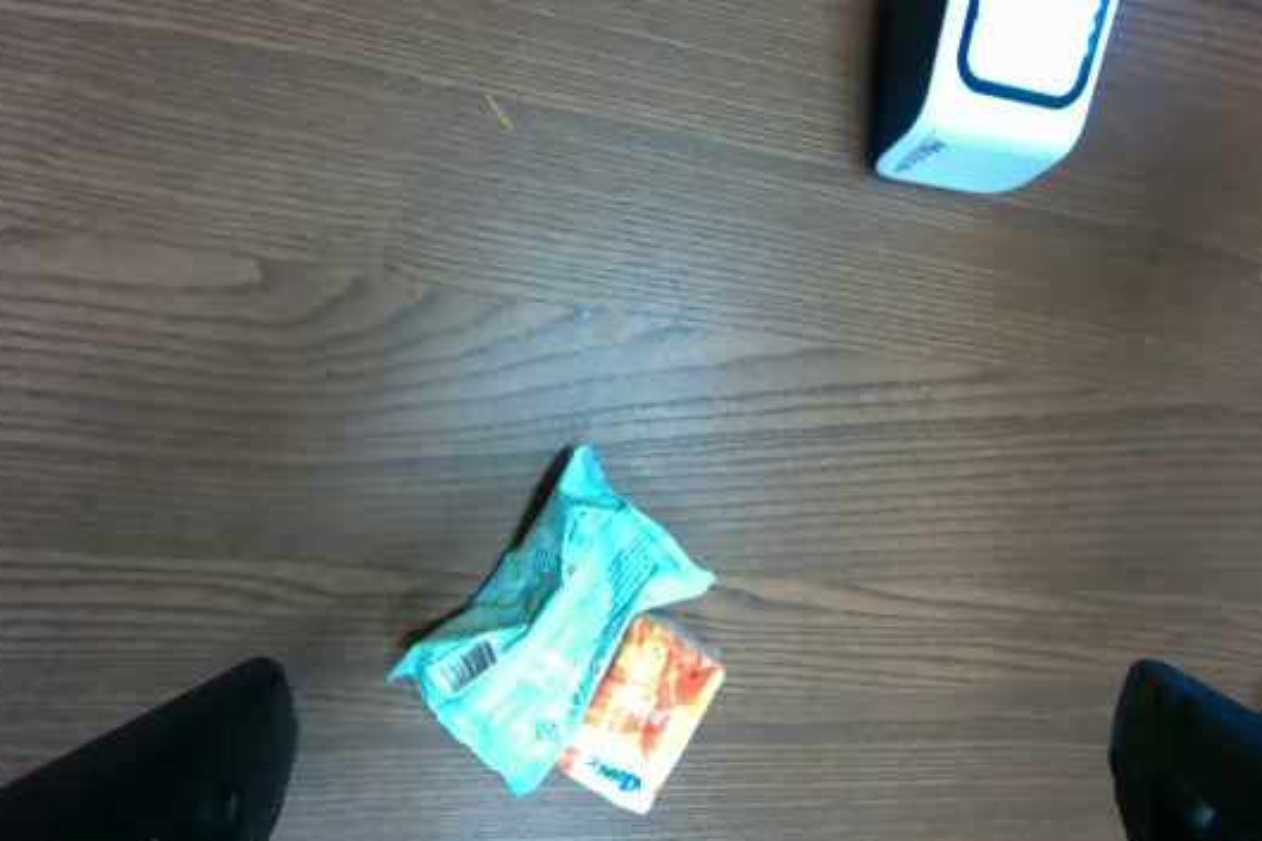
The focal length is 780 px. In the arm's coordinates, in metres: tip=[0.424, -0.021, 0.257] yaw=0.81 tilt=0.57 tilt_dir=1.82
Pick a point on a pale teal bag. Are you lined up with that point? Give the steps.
Pale teal bag: pixel (505, 668)
Spot straight below the gripper: (496, 515)
Gap right in the picture ≈ 0.003 m
Gap up in the picture ≈ -0.061 m
Picture right, in the arm's axes = (cos(yaw), sin(yaw)) = (cos(0.81), sin(0.81)) = (0.689, 0.724)
Picture up, in the arm's axes = (-sin(yaw), cos(yaw)) = (-0.724, 0.689)
Move = gap right × picture right + gap up × picture up = 0.003 × (0.689, 0.724) + (-0.061) × (-0.724, 0.689) = (0.046, -0.040) m
Goal = tip + move = (0.424, -0.021) + (0.046, -0.040) = (0.470, -0.061) m
Length of the move = √(0.046² + (-0.040)²) = 0.061 m
Lined up (within 0.02 m)? 0.061 ≥ 0.02, so no
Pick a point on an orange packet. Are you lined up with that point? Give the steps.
Orange packet: pixel (665, 677)
Spot straight below the gripper: (496, 515)
Gap right in the picture ≈ 0.071 m
Gap up in the picture ≈ -0.070 m
Picture right, in the arm's axes = (cos(yaw), sin(yaw)) = (cos(0.81), sin(0.81)) = (0.689, 0.724)
Picture up, in the arm's axes = (-sin(yaw), cos(yaw)) = (-0.724, 0.689)
Move = gap right × picture right + gap up × picture up = 0.071 × (0.689, 0.724) + (-0.070) × (-0.724, 0.689) = (0.100, 0.003) m
Goal = tip + move = (0.424, -0.021) + (0.100, 0.003) = (0.524, -0.018) m
Length of the move = √(0.100² + 0.003²) = 0.100 m
Lined up (within 0.02 m)? 0.100 ≥ 0.02, so no
